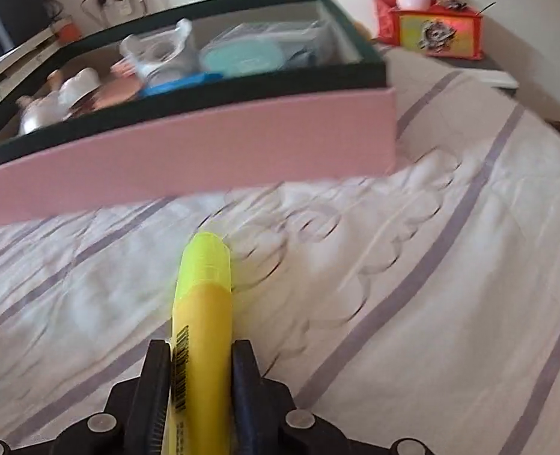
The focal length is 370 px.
Prompt: Find the depth of pixel (426, 306). Answer in centimetres. Answer in JSON.
Response: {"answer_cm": 12.7}

Prompt: Between the yellow highlighter at (201, 336) and the red box at (435, 26), which is nearer the lens? Answer in JSON.
Response: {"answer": "yellow highlighter"}

Prompt: Is pixel (414, 187) more remote from the camera than pixel (407, 73)? Answer in JSON.
Response: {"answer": false}

Prompt: Can you see whether pixel (213, 332) or pixel (219, 163) is farther from the camera? Answer in JSON.
Response: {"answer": "pixel (219, 163)"}

Prompt: What is the distance between the camera and pixel (411, 262)? Answer in centimetres. Answer in JSON.
Response: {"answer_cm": 14.1}

Prompt: What's the depth of pixel (276, 58) in this frame? Answer in centimetres. Answer in JSON.
Response: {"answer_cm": 21.9}

Prompt: what is distance between the red box at (435, 26) and the yellow highlighter at (201, 336)
Answer in centimetres. Answer in JSON.
Response: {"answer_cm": 120.5}

Prompt: How far from pixel (414, 187) is pixel (213, 332)? Answer in centimetres. Answer in JSON.
Response: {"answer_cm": 11.9}

